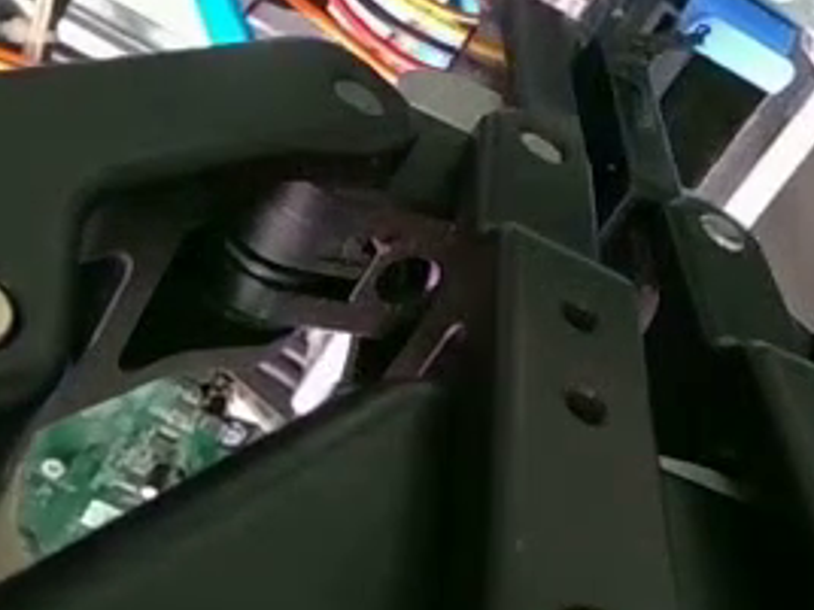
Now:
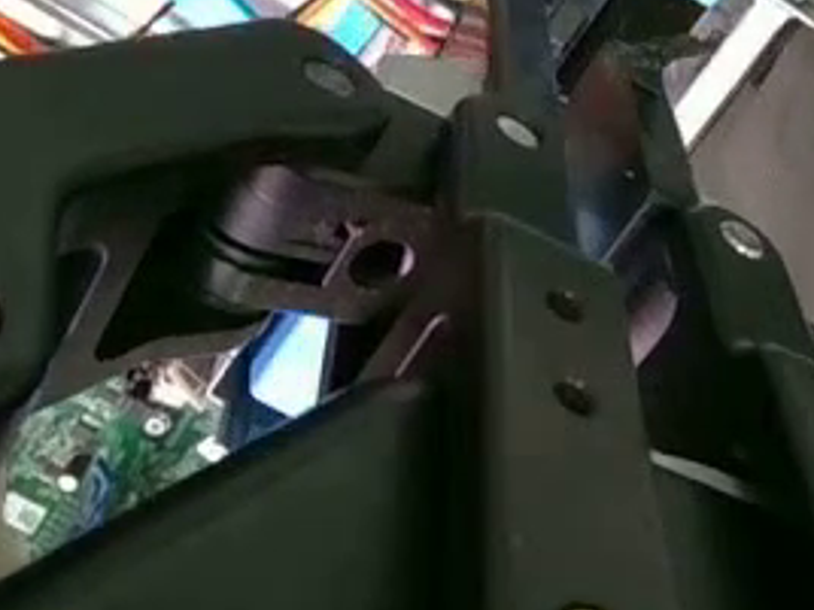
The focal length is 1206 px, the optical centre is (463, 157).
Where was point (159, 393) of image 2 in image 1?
[234, 409]
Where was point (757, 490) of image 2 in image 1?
on the gripper
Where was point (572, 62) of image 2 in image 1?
hidden
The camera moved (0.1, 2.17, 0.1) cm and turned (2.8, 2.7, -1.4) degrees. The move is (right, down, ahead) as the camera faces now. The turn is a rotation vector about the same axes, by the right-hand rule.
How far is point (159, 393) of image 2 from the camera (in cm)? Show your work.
Match in image 1: (234, 409)
Lens distortion: small
Corrected for the turn = (234, 409) rotated by (-2.8, -2.7, 1.4) degrees = (165, 468)
Disparity in y = 468 - 393 = 75 px
Pixels from centre = 468 - 157 = 311 px
Depth = (focal length × move down - pixels from centre × move ahead) / disparity = (1206 × 2.17 - 311 × 0.1) / 75 = (2617.02 - 31.1) / 75 = 2585.92 / 75 = 34.5 cm
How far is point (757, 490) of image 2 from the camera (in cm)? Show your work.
Match in image 1: it moves with the camera, so can't triangulate
Estimated depth ≈ 9.4 cm
